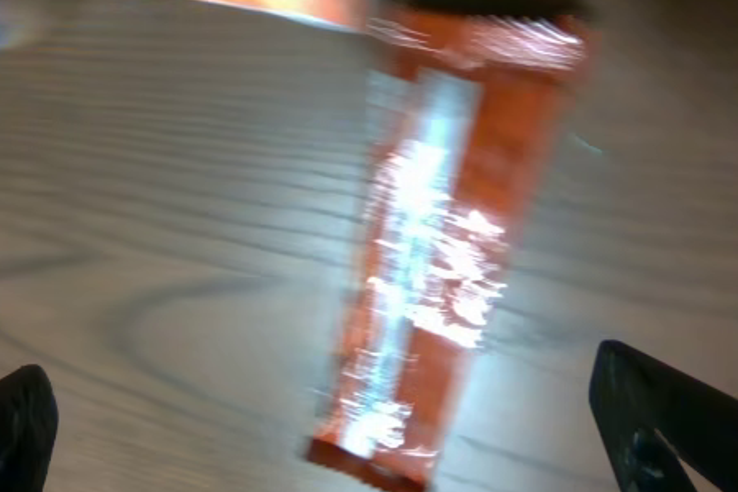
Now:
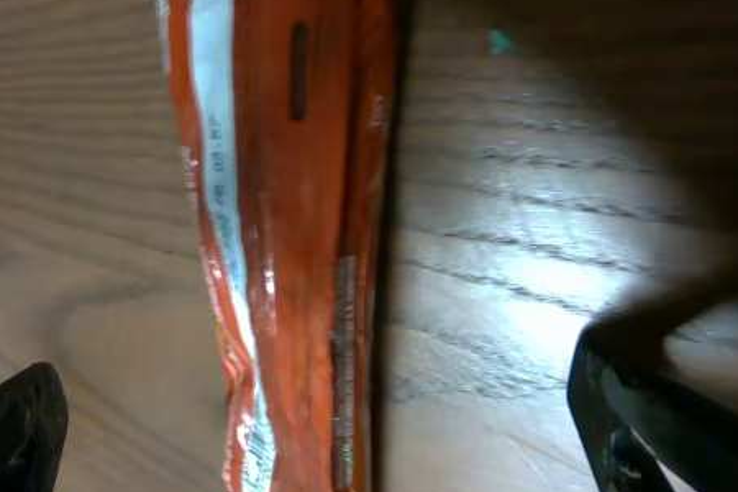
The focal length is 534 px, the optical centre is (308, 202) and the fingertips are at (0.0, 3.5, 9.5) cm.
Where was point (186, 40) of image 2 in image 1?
[414, 129]
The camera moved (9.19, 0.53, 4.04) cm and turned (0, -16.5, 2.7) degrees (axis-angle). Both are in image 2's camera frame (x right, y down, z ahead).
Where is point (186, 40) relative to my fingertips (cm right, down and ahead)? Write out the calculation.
Match in image 1: (414, 129)
Lens distortion: small
With the camera's turn undone = (414, 129) rotated by (0, 16.5, -2.7) degrees = (584, 112)
Parallax in x = 584 - 186 = 398 px
Pixels from centre = 584 - 308 = 276 px
Depth = (focal length * move right - pixels from centre * move ahead) / parallax = (534 * 9.19 - 276 * 4.04) / 398 = (4907.46 - 1115.04) / 398 = 3792.42 / 398 = 9.5 cm
Right of the camera = (x - centre x) * depth / focal length = (186 - 308) * 9.5 / 534 = -2.2 cm
Down from the camera = (y - centre y) * depth / focal length = (40 - 202) * 9.5 / 534 = -2.9 cm
Offset = (right, down, depth) - fingertips = (-2.2, -2.9, 9.5) - (0.0, 3.5, 9.5) = (-2.2, -6.4, 0.0) cm
Between the fingers? no
